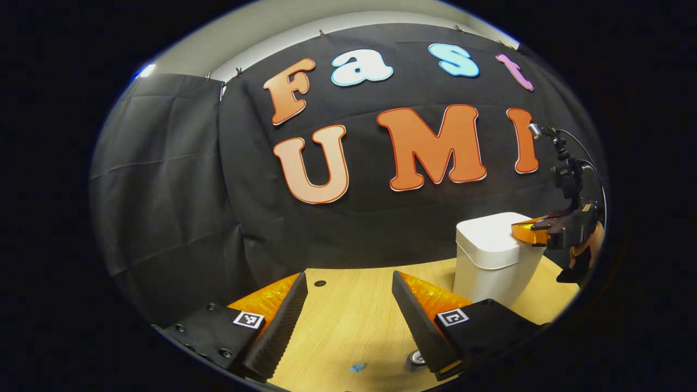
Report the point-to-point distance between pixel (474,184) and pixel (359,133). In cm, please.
43.5
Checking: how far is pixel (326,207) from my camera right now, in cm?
63.4
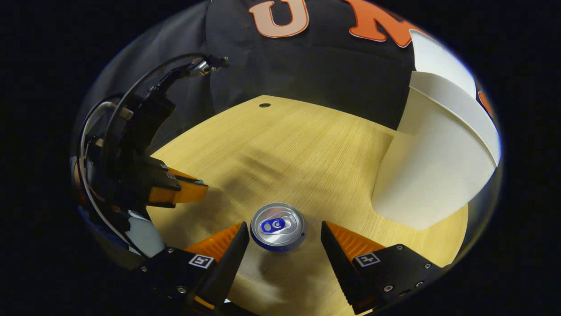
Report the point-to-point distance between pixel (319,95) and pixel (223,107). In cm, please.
51.1
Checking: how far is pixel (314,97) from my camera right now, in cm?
53.6
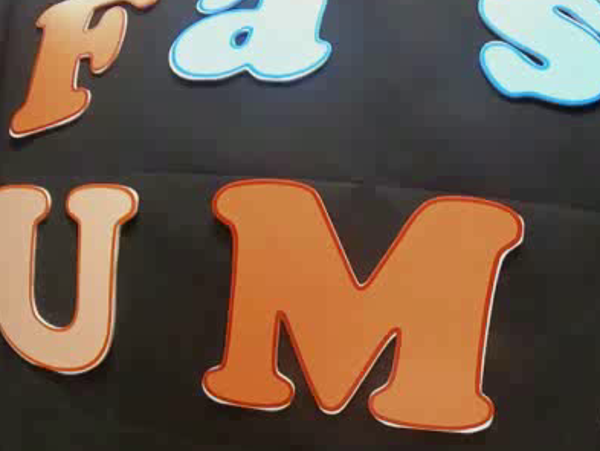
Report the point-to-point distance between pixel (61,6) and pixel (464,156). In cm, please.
71.5
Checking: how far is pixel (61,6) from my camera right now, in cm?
69.6
